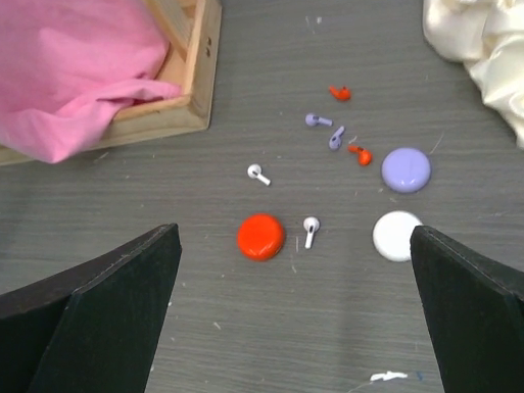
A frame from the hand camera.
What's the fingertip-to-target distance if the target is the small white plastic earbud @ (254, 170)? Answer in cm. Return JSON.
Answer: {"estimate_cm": 32}
